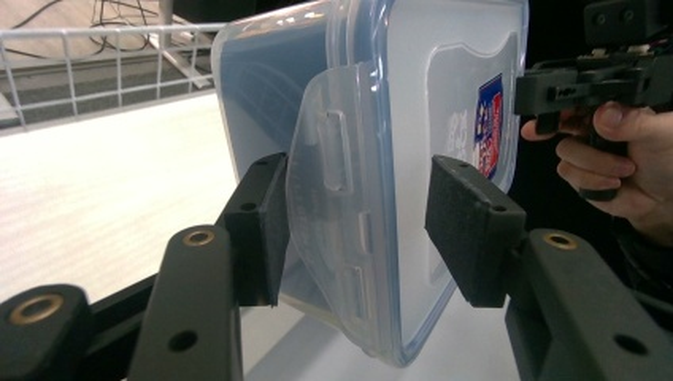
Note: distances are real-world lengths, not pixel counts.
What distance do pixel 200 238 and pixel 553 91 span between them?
8.45 inches

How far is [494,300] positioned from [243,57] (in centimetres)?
11.8

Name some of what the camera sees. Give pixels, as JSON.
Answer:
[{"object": "container", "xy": [397, 119]}]

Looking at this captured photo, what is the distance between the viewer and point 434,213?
11.5 centimetres

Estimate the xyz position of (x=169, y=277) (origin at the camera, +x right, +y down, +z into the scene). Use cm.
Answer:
(-3.1, 1.6, 6.3)

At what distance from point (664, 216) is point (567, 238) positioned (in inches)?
10.03

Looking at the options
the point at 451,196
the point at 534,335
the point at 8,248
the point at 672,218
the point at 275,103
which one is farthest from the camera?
the point at 8,248

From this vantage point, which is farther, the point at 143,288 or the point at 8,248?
the point at 8,248

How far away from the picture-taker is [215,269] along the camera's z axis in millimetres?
65

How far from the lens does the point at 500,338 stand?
0.470 meters

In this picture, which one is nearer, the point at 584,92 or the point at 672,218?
the point at 584,92

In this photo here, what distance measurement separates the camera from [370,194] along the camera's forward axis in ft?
0.359

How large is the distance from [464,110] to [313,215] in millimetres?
111

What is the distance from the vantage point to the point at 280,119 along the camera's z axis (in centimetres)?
13.1

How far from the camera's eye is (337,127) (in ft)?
0.348

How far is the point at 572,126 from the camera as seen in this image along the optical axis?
10.55 inches

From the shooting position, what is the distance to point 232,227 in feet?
0.266

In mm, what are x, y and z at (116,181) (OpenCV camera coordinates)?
(-262, -11, 407)
